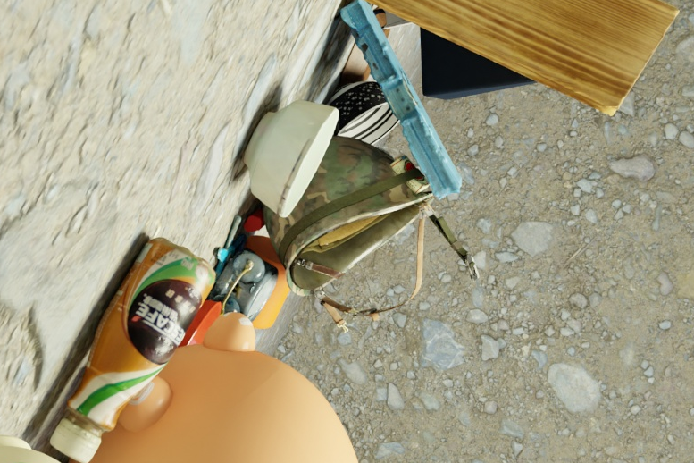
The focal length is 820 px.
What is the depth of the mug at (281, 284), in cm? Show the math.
Endpoints: (260, 235), (268, 329)
Actual span ≈ 12.3 cm
Span in pixels = √((268 − 260)² + (329 − 235)²) = 94 px
Distance = focal length × actual span ÷ span in pixels = 820 × 12.3 ÷ 94 = 107.3 cm
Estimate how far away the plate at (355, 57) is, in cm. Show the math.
Endpoints: (379, 7), (343, 86)
Actual span ≈ 12.1 cm
Span in pixels = √((379 − 343)² + (86 − 7)²) = 87 px
Distance = focal length × actual span ÷ span in pixels = 820 × 12.1 ÷ 87 = 114.0 cm
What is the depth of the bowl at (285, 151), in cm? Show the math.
Endpoints: (327, 105), (273, 212)
Actual span ≈ 11.6 cm
Span in pixels = √((327 − 273)² + (212 − 105)²) = 120 px
Distance = focal length × actual span ÷ span in pixels = 820 × 11.6 ÷ 120 = 79.3 cm
